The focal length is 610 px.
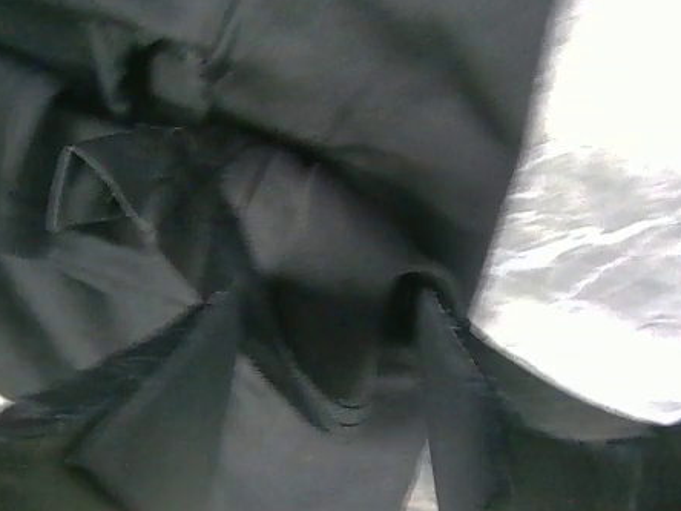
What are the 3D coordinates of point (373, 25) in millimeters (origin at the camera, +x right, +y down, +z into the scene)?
(7, -51, 132)

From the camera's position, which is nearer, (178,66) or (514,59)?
(514,59)

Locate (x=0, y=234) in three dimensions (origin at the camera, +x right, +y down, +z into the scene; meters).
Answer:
(-0.099, -0.006, 0.175)

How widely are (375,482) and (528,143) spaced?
103 millimetres

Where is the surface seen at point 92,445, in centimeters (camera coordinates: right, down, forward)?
(-2.6, 2.0, 6.5)

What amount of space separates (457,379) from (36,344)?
0.175m

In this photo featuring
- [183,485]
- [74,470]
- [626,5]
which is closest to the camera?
[74,470]

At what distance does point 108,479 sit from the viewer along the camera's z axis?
70 millimetres

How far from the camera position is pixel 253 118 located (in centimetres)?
15.4

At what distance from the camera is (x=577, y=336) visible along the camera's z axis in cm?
16.6

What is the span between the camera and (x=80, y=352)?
20.1cm

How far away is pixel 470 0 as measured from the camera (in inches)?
4.94

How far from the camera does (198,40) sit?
145 mm

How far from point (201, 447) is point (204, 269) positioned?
0.147 feet

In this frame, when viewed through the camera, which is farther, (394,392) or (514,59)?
(394,392)

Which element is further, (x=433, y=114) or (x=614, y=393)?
(x=614, y=393)

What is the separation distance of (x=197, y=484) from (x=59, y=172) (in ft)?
0.307

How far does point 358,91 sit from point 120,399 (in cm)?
8.9

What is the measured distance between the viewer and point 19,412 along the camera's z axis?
0.250 feet

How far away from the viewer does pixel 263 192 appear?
0.477ft

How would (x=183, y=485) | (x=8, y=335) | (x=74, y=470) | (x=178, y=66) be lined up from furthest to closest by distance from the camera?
(x=8, y=335) → (x=178, y=66) → (x=183, y=485) → (x=74, y=470)

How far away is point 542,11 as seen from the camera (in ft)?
0.419

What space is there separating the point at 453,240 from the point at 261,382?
0.212 ft
